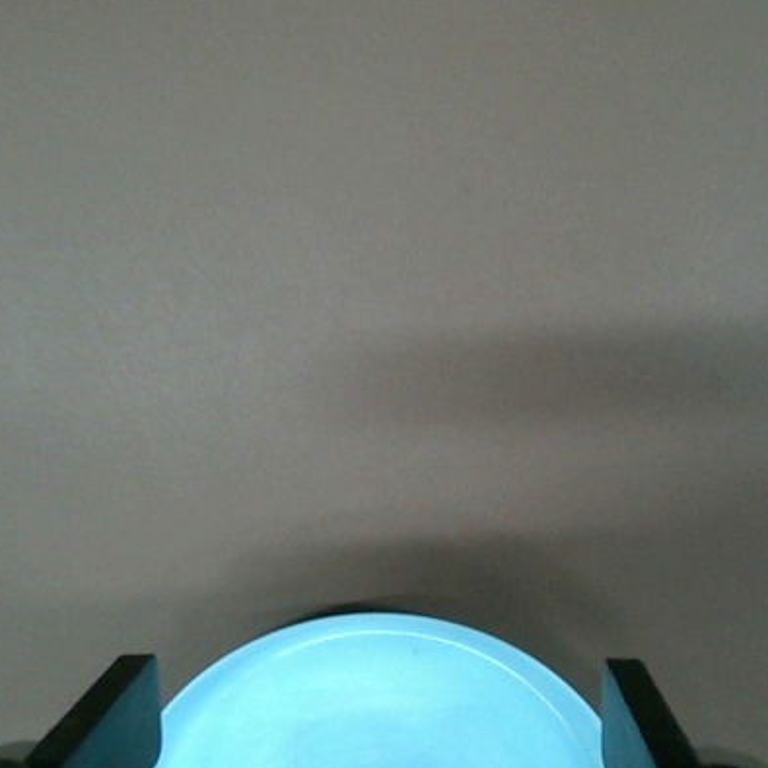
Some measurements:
From the end effector fingertips to the plate located at (x=385, y=720) it is 11.0 centimetres.
